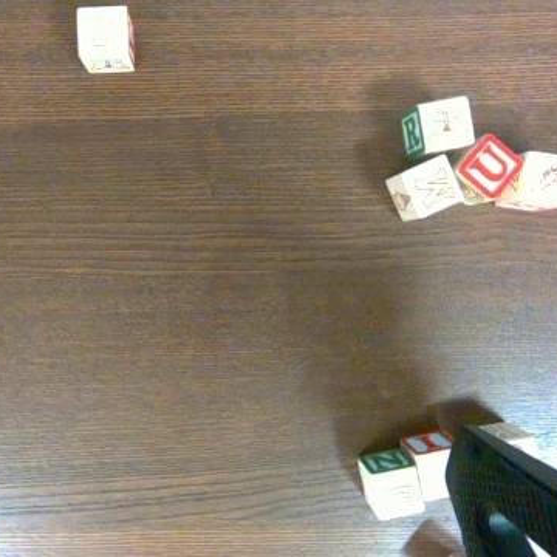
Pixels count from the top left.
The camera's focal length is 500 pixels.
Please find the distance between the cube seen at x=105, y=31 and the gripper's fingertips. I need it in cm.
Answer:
The fingertips are 28.2 centimeters from the cube seen at x=105, y=31.
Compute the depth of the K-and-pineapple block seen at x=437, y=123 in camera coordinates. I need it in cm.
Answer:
Its depth is about 30.2 centimeters.
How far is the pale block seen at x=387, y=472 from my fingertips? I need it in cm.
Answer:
Around 25.9 centimeters, I'd say.
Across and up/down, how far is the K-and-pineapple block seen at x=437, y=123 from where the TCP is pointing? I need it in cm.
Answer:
Slide 14.0 centimeters right and 2.4 centimeters up.
